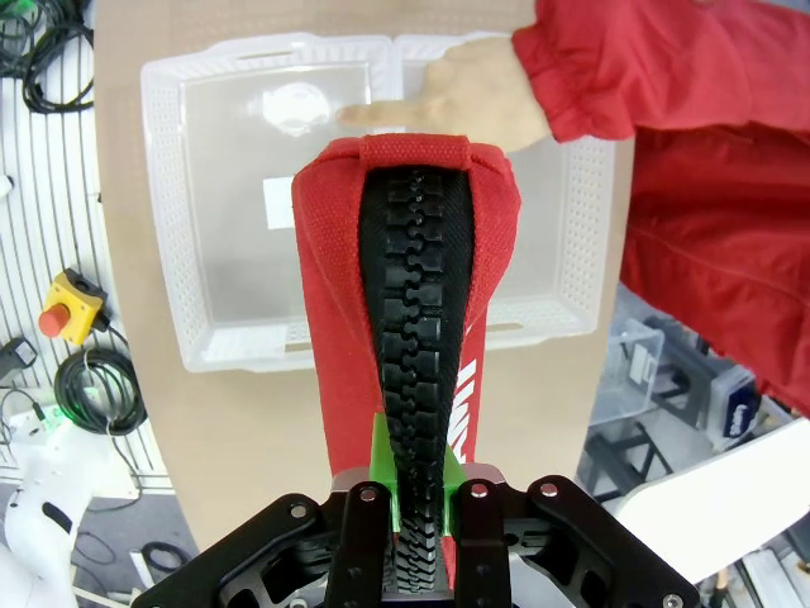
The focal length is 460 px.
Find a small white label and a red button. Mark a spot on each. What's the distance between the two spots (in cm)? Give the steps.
Small white label: pixel (276, 186), depth ≈ 42.9 cm
Red button: pixel (55, 317), depth ≈ 46.8 cm
Difference across the image ≈ 34.9 cm
Depth difference = 46.8 − 42.9 = 3.9 cm
Straight-line distance = √(difference across the image² + depth difference²) = √(34.9² + 3.9²) = 35.1 cm
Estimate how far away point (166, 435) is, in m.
0.52
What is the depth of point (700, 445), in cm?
202.9
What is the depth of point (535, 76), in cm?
23.5
